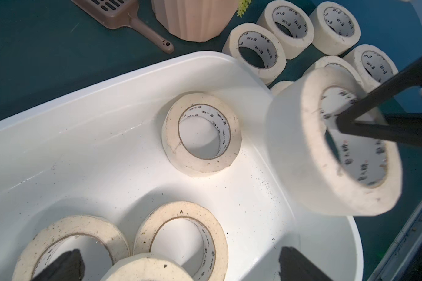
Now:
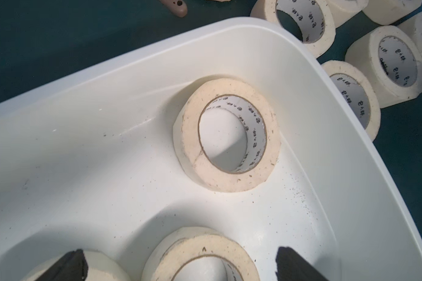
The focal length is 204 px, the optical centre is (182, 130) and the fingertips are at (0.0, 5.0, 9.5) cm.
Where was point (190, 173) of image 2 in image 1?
[172, 160]
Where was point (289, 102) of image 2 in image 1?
[247, 109]
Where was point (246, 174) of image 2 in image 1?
[215, 160]
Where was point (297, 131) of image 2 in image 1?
[256, 131]
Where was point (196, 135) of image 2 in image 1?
[176, 131]
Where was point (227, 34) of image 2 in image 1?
[194, 62]
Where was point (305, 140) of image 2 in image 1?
[262, 138]
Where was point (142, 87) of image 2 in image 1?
[138, 97]
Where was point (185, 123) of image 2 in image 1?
[168, 123]
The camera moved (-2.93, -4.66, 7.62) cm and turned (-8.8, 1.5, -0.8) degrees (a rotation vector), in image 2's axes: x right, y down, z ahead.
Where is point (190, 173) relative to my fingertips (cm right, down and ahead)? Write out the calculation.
In image 1: (172, 160)
Lens distortion: small
Without the rotation = (172, 160) rotated by (8.8, -1.5, 0.8) degrees = (167, 128)
Parallax in y = 128 - 173 = -45 px
Pixels from centre = 128 - 130 = -2 px
Depth = (focal length * move down - pixels from centre * move ahead) / parallax = (204 * (-4.66) - (-2) * 7.62) / (-45) = (-950.64 - (-15.24)) / (-45) = -935.4 / (-45) = 20.8 cm
Right of the camera ≈ 0.8 cm
Down from the camera ≈ 4.2 cm
From the fingertips = (right, down, depth) - fingertips = (0.8, 4.2, 20.8) - (0.0, 5.0, 9.5) = (0.8, -0.8, 11.3) cm
Between the fingers? no
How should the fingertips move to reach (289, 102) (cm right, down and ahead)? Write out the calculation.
In image 1: (247, 109)
Lens distortion: small
Without the rotation = (247, 109) rotated by (8.8, -1.5, 0.8) degrees = (243, 78)
Parallax in x = 243 - 289 = -46 px
Pixels from centre = 243 - 182 = 61 px
Depth = (focal length * move right - pixels from centre * move ahead) / parallax = (204 * (-2.93) - 61 * 7.62) / (-46) = (-597.72 - 464.82) / (-46) = -1062.54 / (-46) = 23.1 cm
Right of the camera ≈ 12.2 cm
Down from the camera ≈ -2.9 cm
From the fingertips = (right, down, depth) - fingertips = (12.2, -2.9, 23.1) - (0.0, 5.0, 9.5) = (12.2, -7.9, 13.6) cm
Between the fingers? no
